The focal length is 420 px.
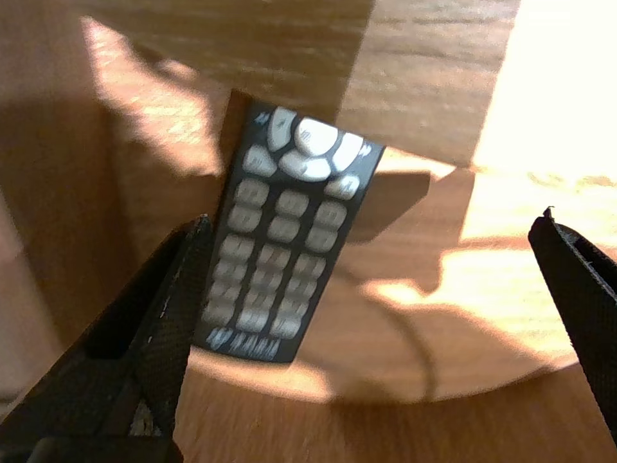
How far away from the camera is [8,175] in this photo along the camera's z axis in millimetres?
98

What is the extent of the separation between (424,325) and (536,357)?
2.89 inches

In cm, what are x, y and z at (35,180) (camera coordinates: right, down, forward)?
(-7.0, -1.3, 10.8)

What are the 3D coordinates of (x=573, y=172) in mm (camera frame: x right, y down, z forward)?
(108, -24, 163)

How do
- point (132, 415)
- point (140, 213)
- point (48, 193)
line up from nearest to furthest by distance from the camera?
point (132, 415) → point (48, 193) → point (140, 213)

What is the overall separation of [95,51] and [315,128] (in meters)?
0.075

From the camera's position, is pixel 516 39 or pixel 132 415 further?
pixel 516 39

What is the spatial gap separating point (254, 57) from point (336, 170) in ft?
0.144

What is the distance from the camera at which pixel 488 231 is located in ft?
0.590

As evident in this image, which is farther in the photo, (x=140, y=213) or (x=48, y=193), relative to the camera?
(x=140, y=213)

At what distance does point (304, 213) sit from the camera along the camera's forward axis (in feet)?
0.486

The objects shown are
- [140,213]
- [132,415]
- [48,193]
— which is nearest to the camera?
[132,415]

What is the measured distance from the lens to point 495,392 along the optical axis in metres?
0.239

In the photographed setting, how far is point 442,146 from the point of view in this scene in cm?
15.2

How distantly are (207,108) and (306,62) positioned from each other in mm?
38

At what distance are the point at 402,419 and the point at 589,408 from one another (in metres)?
0.100

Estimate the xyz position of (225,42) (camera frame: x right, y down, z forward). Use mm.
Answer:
(-25, -58, 128)

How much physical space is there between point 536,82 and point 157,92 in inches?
5.18

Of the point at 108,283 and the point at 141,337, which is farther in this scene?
the point at 108,283

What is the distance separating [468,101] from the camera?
142 millimetres

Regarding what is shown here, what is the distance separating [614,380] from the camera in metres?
0.078

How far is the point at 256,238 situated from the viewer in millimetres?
153

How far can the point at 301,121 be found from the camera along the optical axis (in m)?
0.133
